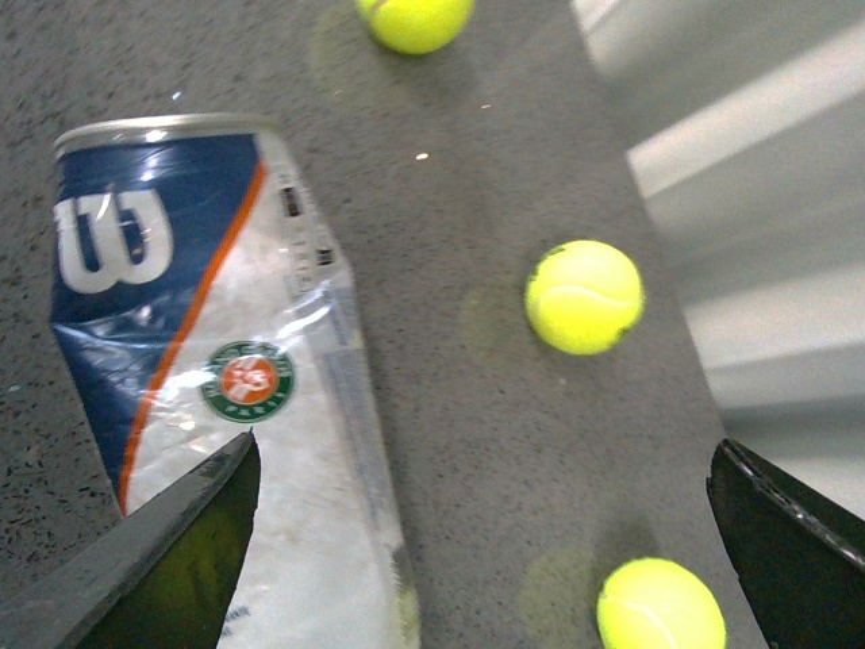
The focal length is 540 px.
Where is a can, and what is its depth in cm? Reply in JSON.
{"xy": [206, 325], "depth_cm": 17.4}
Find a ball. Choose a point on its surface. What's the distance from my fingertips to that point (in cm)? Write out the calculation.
Where the fingertips would meet: pixel (475, 452), depth ~ 10.0 cm
Ball: pixel (584, 290), depth ~ 30.4 cm
Ahead = object depth - fingertip depth = 30.4 - 10.0 = 20.4 cm
Right of the fingertips ~ 7.8 cm
Down from the fingertips ~ -4.6 cm
Distance = sqrt(ahead**2 + right**2 + down**2) = sqrt(20.4**2 + 7.8**2 + (-4.6)**2) = 22.3 cm
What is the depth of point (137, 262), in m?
0.167
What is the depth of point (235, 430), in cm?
17.5
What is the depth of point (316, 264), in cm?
19.5
